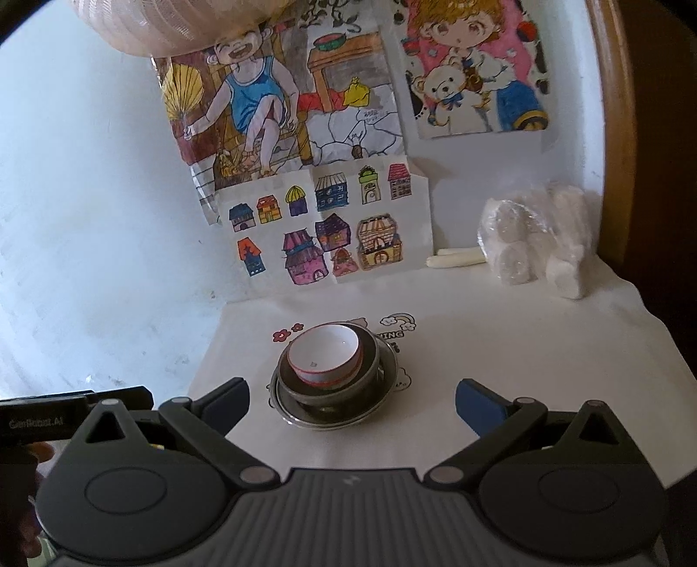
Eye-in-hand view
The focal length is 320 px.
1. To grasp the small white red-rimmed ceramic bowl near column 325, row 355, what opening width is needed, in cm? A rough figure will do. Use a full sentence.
To grasp the small white red-rimmed ceramic bowl near column 325, row 355, the gripper must open about 9 cm.
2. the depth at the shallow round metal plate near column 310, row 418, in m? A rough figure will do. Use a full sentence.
Seen from the camera, the shallow round metal plate near column 310, row 418 lies at a depth of 0.36 m.
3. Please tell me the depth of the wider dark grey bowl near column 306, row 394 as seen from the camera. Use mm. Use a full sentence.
The distance from the camera to the wider dark grey bowl near column 306, row 394 is 355 mm.
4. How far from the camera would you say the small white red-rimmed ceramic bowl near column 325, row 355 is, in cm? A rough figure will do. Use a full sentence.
From the lens, the small white red-rimmed ceramic bowl near column 325, row 355 is about 39 cm away.
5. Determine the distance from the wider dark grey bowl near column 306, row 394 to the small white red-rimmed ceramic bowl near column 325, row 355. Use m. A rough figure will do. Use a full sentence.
The direct distance between the wider dark grey bowl near column 306, row 394 and the small white red-rimmed ceramic bowl near column 325, row 355 works out to 0.06 m.
